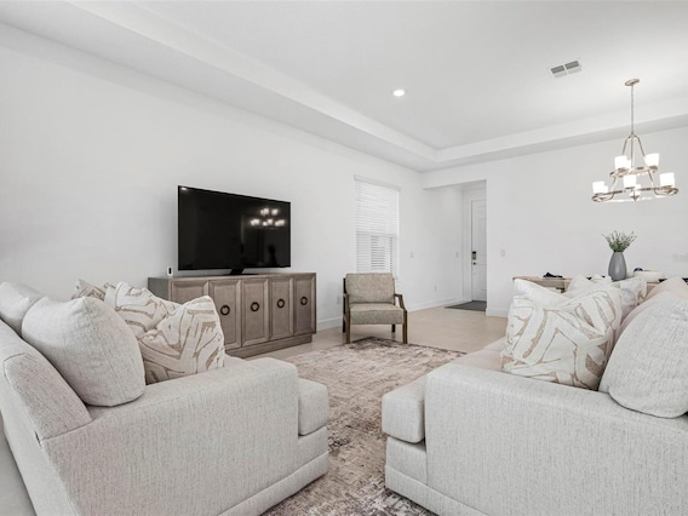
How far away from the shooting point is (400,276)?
694 cm

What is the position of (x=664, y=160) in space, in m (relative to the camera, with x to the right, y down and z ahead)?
(4.52, -1.38, 5.34)

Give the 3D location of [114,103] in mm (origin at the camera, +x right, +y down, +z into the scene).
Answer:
(-2136, -1435, 3274)

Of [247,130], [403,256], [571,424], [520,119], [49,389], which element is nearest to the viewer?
[49,389]

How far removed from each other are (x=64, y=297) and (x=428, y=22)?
12.6ft

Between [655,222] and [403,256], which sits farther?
[403,256]

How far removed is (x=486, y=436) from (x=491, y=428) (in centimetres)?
4

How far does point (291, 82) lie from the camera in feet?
13.2

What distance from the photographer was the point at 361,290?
16.7 ft

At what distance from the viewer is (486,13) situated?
2972 millimetres

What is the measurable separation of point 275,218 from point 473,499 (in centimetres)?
363

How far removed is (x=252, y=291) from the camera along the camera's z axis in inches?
153

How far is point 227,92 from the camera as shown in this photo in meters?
3.85

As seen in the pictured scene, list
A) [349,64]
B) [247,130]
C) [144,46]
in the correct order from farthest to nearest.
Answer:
[247,130], [349,64], [144,46]

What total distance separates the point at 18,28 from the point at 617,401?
14.4 ft

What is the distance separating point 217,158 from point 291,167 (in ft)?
3.62

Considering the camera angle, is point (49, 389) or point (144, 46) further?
point (144, 46)

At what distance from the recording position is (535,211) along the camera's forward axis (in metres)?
6.38

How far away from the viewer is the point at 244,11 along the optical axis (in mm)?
2863

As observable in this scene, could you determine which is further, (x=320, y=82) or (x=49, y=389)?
(x=320, y=82)

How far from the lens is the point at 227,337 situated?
363 centimetres

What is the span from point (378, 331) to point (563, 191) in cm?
386

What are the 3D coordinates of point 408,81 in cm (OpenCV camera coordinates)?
(72, -198, 411)
